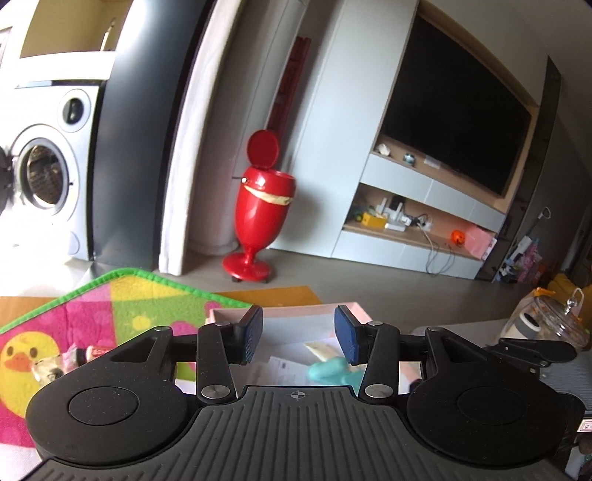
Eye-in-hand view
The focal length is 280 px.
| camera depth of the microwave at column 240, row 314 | Can't see any microwave. |
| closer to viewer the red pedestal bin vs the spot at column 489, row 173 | The red pedestal bin. |
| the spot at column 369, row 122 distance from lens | 1.50m. |
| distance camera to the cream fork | Cream fork not visible. |
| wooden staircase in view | 0. |
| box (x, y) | column 281, row 310 |
